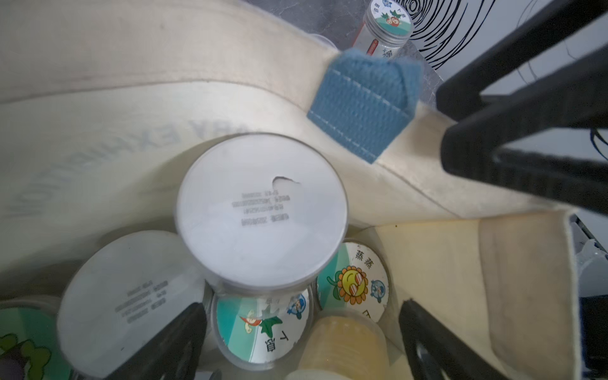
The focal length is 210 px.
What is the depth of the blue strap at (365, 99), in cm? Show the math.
Actual size ≈ 3.9 cm
Edge pixels: (323, 80), (411, 120)
Size in pixels = √((411 − 323)² + (120 − 80)²) = 97 px
Depth = focal length × actual size ÷ size in pixels = 210 × 3.9 ÷ 97 = 8.4 cm
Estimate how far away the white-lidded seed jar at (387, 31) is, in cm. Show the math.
Actual size ≈ 8.0 cm
Edge pixels: (362, 21), (408, 39)
Size in pixels = √((408 − 362)² + (39 − 21)²) = 49 px
Depth = focal length × actual size ÷ size in pixels = 210 × 8.0 ÷ 49 = 34.3 cm
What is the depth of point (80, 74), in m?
0.070
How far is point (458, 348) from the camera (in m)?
0.066
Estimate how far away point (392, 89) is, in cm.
8.3
